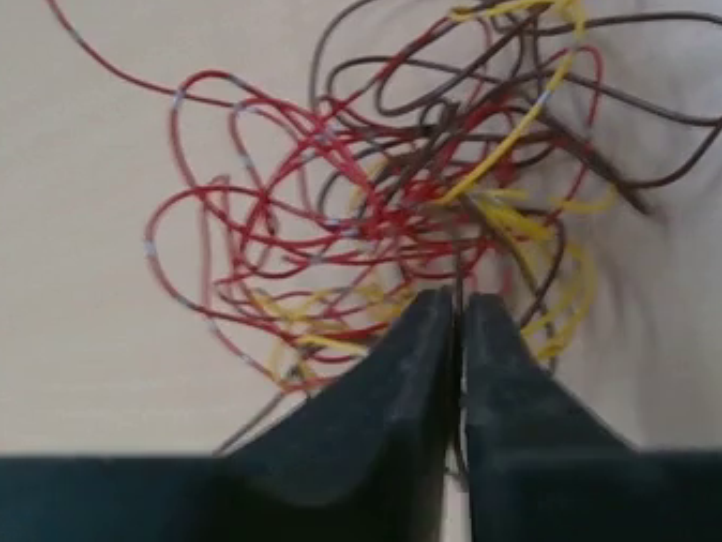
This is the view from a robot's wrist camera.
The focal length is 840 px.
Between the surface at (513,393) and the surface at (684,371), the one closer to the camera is the surface at (513,393).
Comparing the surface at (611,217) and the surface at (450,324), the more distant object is the surface at (611,217).
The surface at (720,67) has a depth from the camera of 0.19 meters.
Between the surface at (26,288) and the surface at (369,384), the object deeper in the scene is the surface at (26,288).
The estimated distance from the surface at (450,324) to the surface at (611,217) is 0.10 meters.
